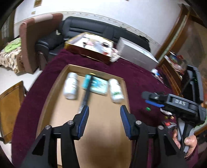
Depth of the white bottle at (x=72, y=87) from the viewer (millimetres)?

196

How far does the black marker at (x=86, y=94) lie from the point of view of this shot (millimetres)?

208

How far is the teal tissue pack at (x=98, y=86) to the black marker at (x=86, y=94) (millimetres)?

53

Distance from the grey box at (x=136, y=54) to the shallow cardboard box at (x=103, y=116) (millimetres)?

404

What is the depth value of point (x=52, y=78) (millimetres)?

218

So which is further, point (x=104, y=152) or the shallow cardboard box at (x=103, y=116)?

shallow cardboard box at (x=103, y=116)

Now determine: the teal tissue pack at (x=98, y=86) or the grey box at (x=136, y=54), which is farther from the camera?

grey box

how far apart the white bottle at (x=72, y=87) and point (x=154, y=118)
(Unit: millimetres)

327

